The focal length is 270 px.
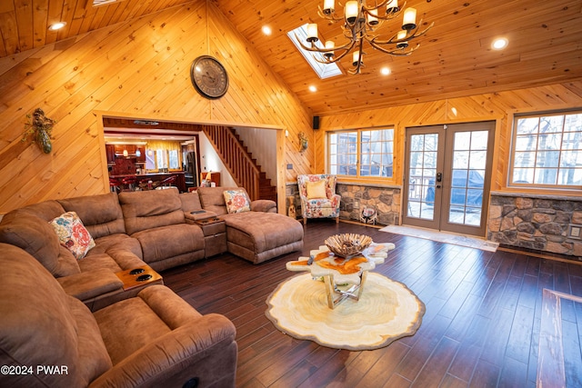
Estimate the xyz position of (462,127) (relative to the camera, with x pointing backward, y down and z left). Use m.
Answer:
(-4.82, -1.17, -3.03)

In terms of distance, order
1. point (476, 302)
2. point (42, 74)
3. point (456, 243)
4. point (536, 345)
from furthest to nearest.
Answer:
1. point (456, 243)
2. point (42, 74)
3. point (476, 302)
4. point (536, 345)

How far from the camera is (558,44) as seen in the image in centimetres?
339

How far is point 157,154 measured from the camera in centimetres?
1170

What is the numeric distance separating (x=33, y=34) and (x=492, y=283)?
230 inches

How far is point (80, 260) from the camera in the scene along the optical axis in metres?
2.74

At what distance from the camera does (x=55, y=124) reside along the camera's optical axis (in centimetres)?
344

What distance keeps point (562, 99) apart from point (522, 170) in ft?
3.62

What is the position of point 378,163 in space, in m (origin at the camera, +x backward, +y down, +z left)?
(-6.07, -0.69, -1.95)

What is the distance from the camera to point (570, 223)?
3.92 meters

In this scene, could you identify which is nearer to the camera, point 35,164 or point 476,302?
point 476,302

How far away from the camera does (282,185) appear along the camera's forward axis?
242 inches

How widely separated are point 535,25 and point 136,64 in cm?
525

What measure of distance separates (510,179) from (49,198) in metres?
6.78

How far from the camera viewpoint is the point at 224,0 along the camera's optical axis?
180 inches

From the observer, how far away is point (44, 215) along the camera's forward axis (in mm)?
2807

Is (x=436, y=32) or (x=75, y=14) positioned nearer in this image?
(x=75, y=14)

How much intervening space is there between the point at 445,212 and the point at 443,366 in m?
3.79

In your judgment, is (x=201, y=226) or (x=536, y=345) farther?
(x=201, y=226)

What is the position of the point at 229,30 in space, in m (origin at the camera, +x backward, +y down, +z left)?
(-4.98, -2.99, 1.12)

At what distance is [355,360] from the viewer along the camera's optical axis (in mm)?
2027

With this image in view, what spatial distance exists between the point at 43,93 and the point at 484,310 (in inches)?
216

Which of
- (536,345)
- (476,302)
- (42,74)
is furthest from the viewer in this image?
(42,74)
